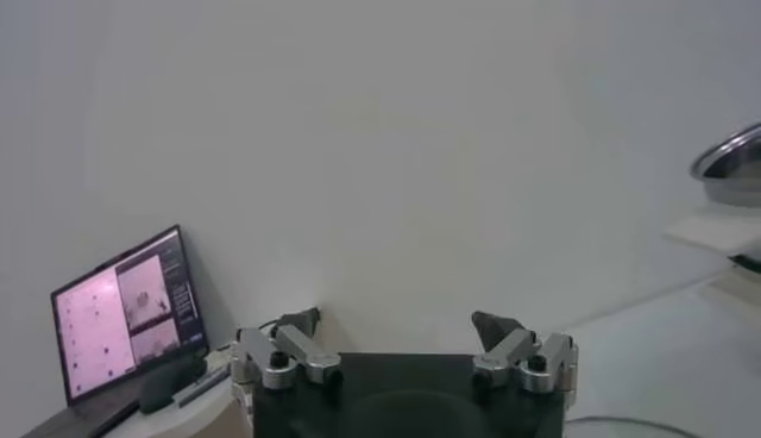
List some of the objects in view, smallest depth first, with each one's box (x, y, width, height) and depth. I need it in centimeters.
metal pan: [691, 123, 70, 84]; 33.5 cm
gray pen: [174, 365, 55, 43]; 44.0 cm
black computer mouse: [139, 357, 68, 57]; 45.8 cm
laptop: [24, 226, 184, 212]; 70.7 cm

